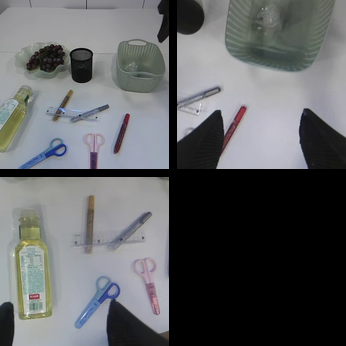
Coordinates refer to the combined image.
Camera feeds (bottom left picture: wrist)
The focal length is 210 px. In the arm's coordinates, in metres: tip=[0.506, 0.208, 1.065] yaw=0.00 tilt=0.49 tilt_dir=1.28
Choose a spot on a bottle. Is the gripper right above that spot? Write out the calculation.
Bottle: at (32, 276)
Spot straight below the gripper: (37, 293)
Offset right in the image ≈ -0.010 m
Offset up in the image ≈ 0.029 m
Image right, in the arm's axes = (cos(yaw), sin(yaw)) = (cos(0.00), sin(0.00)) = (1.000, 0.000)
Image up, in the arm's axes = (-sin(yaw), cos(yaw)) = (0.000, 1.000)
Move = offset right × image right + offset up × image up = -0.010 × (1.000, 0.000) + 0.029 × (0.000, 1.000) = (-0.010, 0.029) m
New position = tip + move = (0.506, 0.208) + (-0.010, 0.029) = (0.496, 0.237) m
Length of the move = √((-0.010)² + 0.029²) = 0.031 m
Lined up (within 0.02 m)? 0.031 ≥ 0.02, so no
